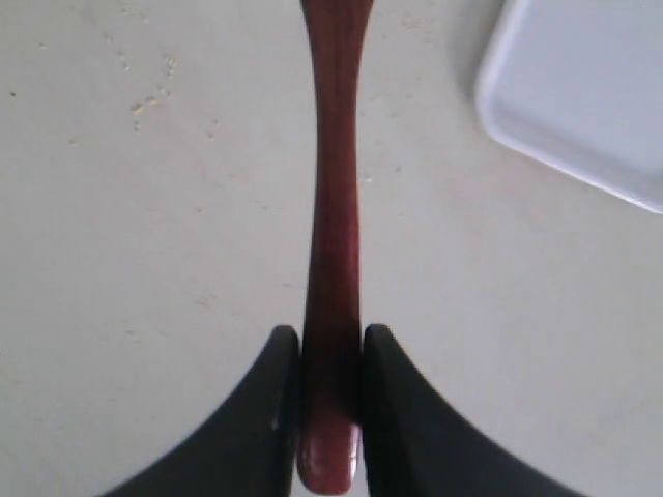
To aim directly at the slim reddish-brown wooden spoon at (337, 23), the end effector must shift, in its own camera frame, up.
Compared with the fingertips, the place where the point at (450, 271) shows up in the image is higher.
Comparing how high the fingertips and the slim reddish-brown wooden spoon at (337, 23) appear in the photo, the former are lower.
